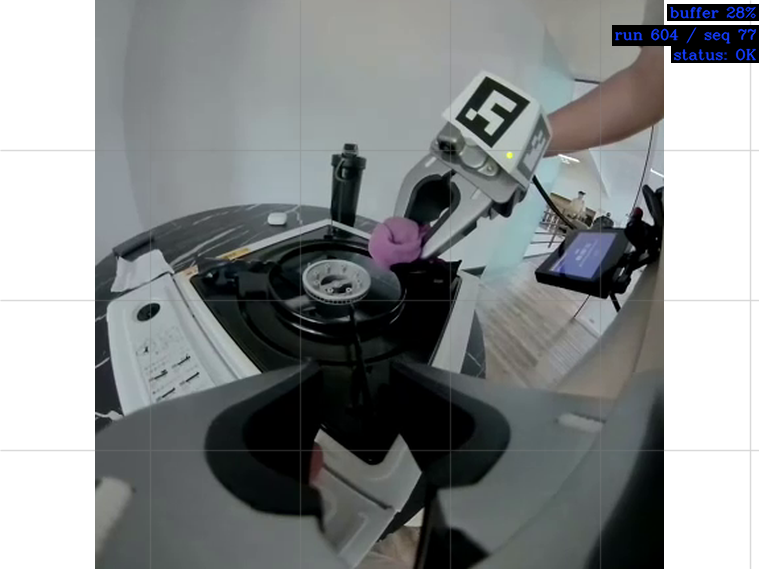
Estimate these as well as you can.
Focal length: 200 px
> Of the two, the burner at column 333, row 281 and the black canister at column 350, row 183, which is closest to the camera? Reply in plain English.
The burner, by the look of it.
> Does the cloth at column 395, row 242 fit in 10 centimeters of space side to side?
yes
